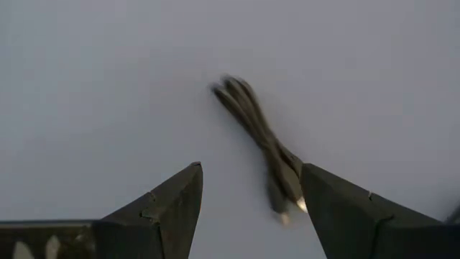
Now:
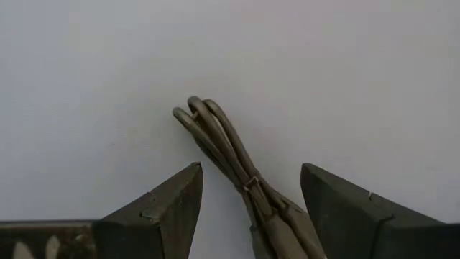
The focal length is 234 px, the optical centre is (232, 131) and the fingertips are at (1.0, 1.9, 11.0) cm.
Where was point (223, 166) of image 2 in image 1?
[247, 128]
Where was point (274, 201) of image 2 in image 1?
[285, 155]
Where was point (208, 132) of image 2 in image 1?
[240, 103]
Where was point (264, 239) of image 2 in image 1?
[276, 182]
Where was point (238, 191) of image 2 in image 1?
[258, 145]
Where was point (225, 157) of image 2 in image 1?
[250, 122]
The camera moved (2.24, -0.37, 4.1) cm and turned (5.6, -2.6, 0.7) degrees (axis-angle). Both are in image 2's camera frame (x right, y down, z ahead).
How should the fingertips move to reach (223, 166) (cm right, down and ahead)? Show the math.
Same point in image 1: (247, 128)
Lens distortion: small
Without the rotation = (247, 128) rotated by (-5.6, 2.6, -0.7) degrees = (258, 151)
Shift in x = 258 − 223 = 35 px
Pixels from centre = 258 − 232 = 26 px
Depth = (focal length × move right − pixels from centre × move ahead) / shift = (234 × 2.24 − 26 × 4.1) / 35 = (524.16 − 106.6) / 35 = 417.56 / 35 = 11.9 cm
Right of the camera = (x − centre x) × depth / focal length = (223 − 232) × 11.9 / 234 = -0.5 cm
Down from the camera = (y − centre y) × depth / focal length = (166 − 131) × 11.9 / 234 = 1.8 cm
From the fingertips = (right, down, depth) − fingertips = (-0.5, 1.8, 11.9) − (1.0, 1.9, 11.0) = (-1.5, -0.1, 0.9) cm
If I closed now, would that point be between the fingertips? maybe
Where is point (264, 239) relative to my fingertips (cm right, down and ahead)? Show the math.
Same point in image 1: (276, 182)
Lens distortion: small
Without the rotation = (276, 182) rotated by (-5.6, 2.6, -0.7) degrees = (289, 207)
Shift in y = 207 − 239 = -32 px
Pixels from centre = 207 − 131 = 76 px
Depth = (focal length × move down − pixels from centre × move ahead) / shift = (234 × (-0.37) − 76 × 4.1) / (-32) = (-86.58 − 311.6) / (-32) = -398.18 / (-32) = 12.4 cm
Right of the camera = (x − centre x) × depth / focal length = (264 − 232) × 12.4 / 234 = 1.7 cm
Down from the camera = (y − centre y) × depth / focal length = (239 − 131) × 12.4 / 234 = 5.7 cm
From the fingertips = (right, down, depth) − fingertips = (1.7, 5.7, 12.4) − (1.0, 1.9, 11.0) = (0.7, 3.8, 1.4) cm
If I closed now, would that point be between the fingertips? no
